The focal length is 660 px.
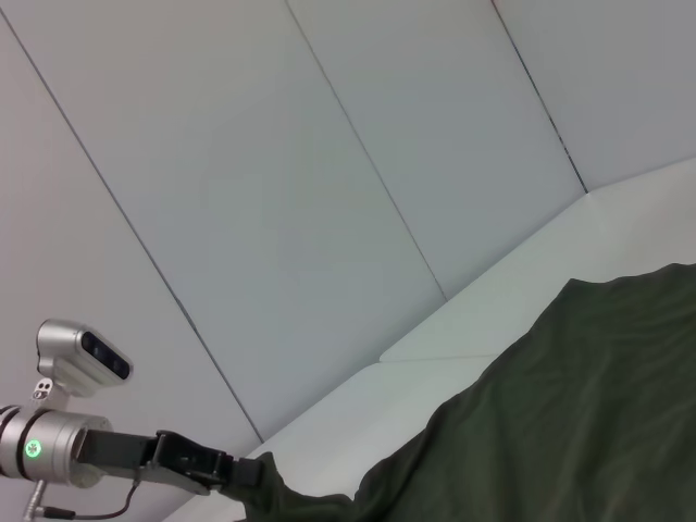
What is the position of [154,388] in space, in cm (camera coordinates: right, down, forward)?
(-26.8, 16.7, 89.1)

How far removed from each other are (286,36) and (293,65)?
0.155ft

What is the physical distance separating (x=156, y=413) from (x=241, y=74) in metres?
0.515

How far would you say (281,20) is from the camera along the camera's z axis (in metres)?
1.055

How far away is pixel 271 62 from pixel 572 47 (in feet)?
1.765

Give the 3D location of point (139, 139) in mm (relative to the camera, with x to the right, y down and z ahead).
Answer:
(-300, -175, 929)

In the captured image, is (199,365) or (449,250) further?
(449,250)

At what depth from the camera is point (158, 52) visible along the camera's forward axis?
0.955 m

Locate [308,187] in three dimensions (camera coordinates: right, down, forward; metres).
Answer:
(-0.073, -0.122, 1.044)

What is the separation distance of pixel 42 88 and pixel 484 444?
721 millimetres

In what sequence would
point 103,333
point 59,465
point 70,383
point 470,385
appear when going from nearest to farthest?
point 59,465 → point 70,383 → point 470,385 → point 103,333

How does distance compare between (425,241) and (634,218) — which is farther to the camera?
(425,241)

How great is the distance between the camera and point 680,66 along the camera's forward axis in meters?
1.055

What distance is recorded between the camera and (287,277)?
100.5 cm

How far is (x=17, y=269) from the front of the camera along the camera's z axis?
0.834 m

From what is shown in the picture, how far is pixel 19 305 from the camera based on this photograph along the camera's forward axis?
829 mm

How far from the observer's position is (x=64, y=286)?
2.814 ft

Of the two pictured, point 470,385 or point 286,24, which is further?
point 286,24

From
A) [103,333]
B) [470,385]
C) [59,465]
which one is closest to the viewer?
[59,465]

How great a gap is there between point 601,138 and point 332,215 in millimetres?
540

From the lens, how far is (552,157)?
128.0 centimetres

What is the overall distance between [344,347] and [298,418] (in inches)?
5.31

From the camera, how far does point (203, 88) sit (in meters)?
0.981
